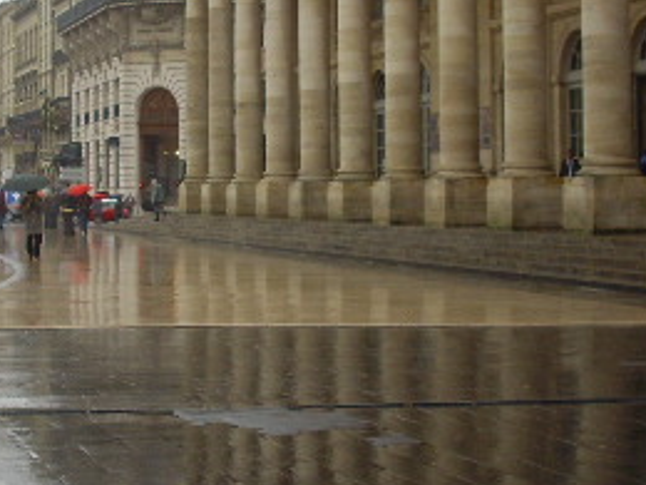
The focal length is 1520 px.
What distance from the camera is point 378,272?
3191 cm

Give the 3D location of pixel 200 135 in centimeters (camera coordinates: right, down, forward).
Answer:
(-458, -397, 5655)

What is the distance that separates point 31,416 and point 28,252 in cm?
2528

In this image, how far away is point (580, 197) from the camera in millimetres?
29622

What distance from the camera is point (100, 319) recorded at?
19.6m

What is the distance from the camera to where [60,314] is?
66.7ft

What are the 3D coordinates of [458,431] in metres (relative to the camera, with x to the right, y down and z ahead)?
(0.95, 1.33, 11.01)

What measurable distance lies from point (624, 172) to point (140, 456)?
69.0 feet

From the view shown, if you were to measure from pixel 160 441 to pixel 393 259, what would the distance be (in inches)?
995

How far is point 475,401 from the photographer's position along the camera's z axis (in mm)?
12431

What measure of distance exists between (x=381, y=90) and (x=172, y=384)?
3602 cm

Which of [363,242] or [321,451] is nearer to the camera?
[321,451]

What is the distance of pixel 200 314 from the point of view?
2080cm

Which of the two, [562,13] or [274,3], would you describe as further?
[274,3]

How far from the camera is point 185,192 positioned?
5576cm

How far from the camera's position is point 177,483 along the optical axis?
8830 millimetres

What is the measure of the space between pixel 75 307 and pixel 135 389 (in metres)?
9.04

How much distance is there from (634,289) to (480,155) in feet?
49.7

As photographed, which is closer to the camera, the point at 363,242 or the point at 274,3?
the point at 363,242

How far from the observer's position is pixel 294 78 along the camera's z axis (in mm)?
50234

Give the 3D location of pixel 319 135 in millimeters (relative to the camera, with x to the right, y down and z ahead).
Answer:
(-112, -3173, 45281)

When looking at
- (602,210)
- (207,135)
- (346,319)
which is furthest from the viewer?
(207,135)

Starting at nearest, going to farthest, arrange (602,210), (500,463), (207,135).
(500,463) → (602,210) → (207,135)
